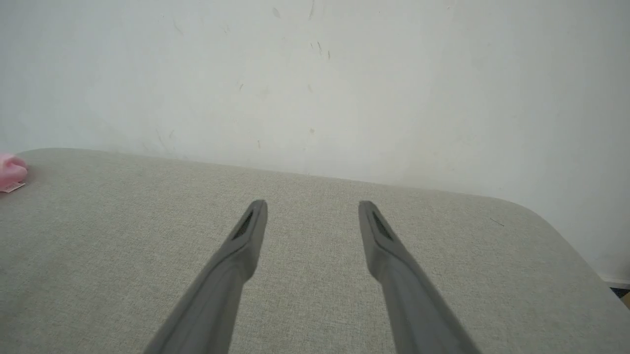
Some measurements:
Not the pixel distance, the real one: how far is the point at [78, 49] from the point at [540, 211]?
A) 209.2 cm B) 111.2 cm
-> B)
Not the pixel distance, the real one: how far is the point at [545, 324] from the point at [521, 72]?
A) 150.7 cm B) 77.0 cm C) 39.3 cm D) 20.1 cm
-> C)
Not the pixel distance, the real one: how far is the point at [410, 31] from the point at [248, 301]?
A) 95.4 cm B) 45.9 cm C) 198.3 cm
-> B)
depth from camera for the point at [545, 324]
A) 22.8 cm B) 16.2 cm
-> A)
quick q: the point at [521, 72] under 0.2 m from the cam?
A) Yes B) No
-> B)
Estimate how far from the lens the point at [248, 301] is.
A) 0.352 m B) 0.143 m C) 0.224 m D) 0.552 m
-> C)
